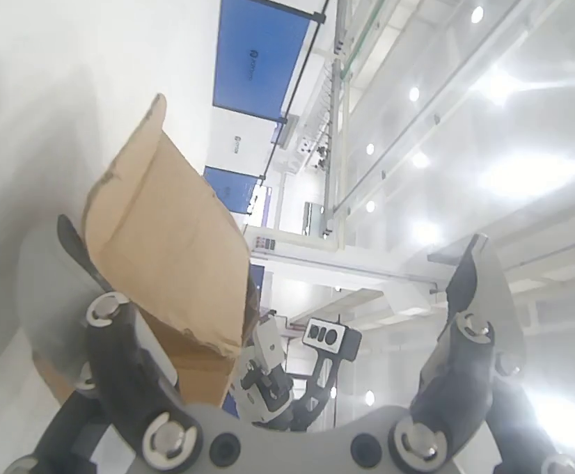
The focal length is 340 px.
What's the distance from my viewpoint to the point at (230, 175)?
Answer: 481.0 centimeters, roughly.
Which is the more distant of the point at (466, 344) and the point at (356, 381)?
Answer: The point at (356, 381), I'd say.
Taking 16 centimeters as the threshold, is the point at (98, 349) beyond it from the camera? Return a boolean.
Answer: false
Which is at a greater distance from the camera, the point at (61, 282) or the point at (286, 31)?
Answer: Looks like the point at (286, 31).
Estimate the distance from the camera to the point at (79, 363).
Answer: 8.1 centimeters.
